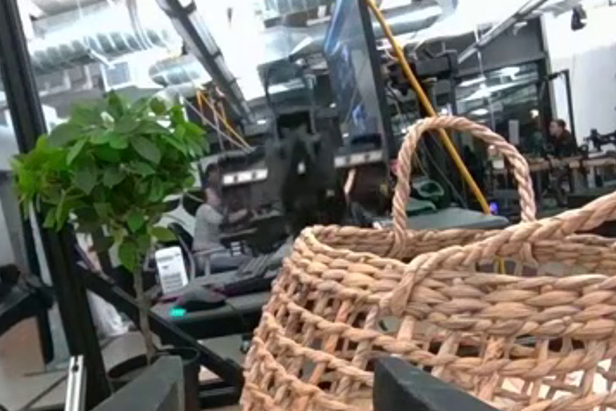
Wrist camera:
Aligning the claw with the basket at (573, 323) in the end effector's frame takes 5.7 inches to the right and 2.1 inches down.
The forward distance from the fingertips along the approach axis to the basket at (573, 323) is 5.4 inches.
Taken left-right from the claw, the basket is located 5.7 inches to the right.
